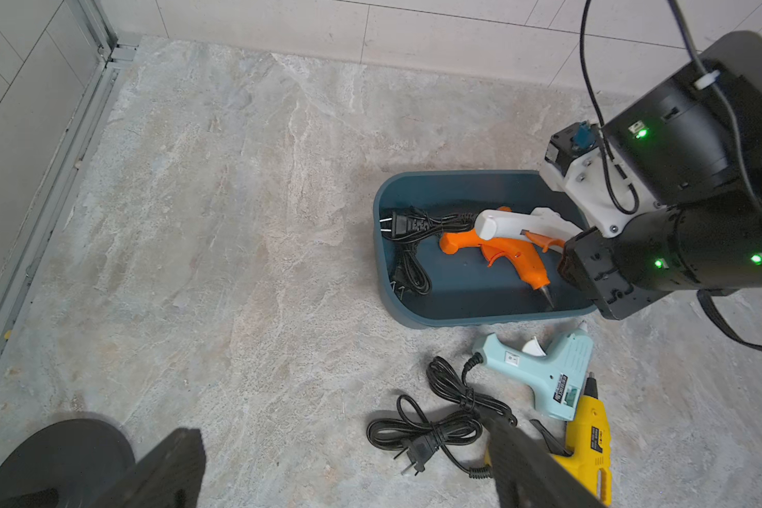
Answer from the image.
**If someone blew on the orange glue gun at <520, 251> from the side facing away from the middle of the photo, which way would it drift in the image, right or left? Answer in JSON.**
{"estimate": "left"}

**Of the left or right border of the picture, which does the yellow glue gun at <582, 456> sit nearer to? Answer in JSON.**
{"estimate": "right"}

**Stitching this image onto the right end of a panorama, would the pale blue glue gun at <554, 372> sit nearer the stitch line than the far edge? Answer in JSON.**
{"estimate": "no"}

